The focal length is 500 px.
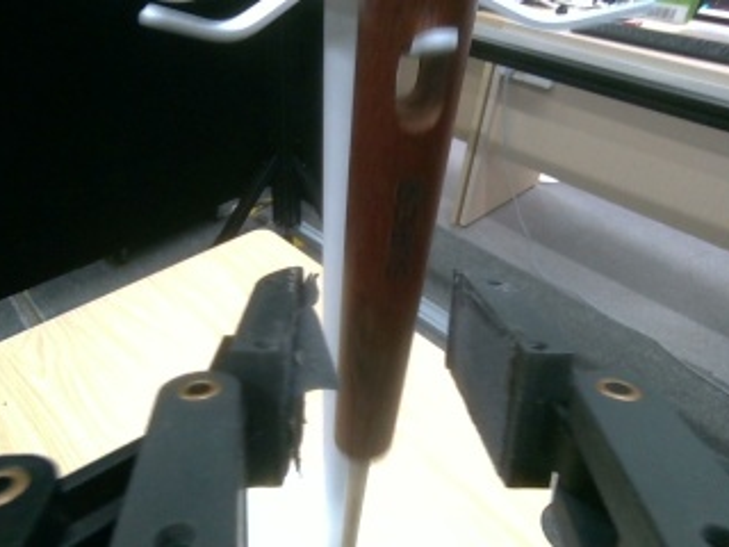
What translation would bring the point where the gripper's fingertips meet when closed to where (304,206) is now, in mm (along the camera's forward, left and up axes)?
(1655, 220, 247)

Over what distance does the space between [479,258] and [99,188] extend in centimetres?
120.9

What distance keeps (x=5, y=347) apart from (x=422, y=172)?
618 millimetres

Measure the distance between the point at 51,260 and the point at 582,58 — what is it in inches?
51.20

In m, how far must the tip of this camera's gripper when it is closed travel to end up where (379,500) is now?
0.375

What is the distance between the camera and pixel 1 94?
0.950 metres

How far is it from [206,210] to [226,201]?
7.2 centimetres

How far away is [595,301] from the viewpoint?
5.310ft

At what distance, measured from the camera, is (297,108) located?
150.3cm

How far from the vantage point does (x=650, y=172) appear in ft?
4.538

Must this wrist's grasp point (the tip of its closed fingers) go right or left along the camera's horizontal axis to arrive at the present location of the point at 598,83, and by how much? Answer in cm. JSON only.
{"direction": "right", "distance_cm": 42.7}

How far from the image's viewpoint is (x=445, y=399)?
0.529 metres

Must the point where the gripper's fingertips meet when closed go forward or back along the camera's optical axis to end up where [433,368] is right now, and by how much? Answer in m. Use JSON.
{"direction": "forward", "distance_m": 0.449}

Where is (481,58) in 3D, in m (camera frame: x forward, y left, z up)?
(1.079, -0.250, 0.463)

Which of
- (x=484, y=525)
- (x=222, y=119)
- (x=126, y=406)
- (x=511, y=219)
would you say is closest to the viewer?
(x=484, y=525)

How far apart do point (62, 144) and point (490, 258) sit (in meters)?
1.333

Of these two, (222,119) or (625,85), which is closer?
(625,85)

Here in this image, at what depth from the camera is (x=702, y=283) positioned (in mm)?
1728

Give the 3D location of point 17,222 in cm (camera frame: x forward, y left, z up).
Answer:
(109.3, 80.8, 12.0)

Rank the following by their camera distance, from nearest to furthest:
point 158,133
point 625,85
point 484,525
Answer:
1. point 484,525
2. point 625,85
3. point 158,133

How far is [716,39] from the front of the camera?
1377 mm

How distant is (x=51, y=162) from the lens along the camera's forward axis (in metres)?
1.086

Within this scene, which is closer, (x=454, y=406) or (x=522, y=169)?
(x=454, y=406)

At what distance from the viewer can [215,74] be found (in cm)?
127.6

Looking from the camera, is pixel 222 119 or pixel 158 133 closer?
pixel 158 133

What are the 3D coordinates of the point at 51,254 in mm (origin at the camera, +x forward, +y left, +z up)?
(1200, 794, 49)

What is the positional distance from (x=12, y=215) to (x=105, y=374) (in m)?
0.810
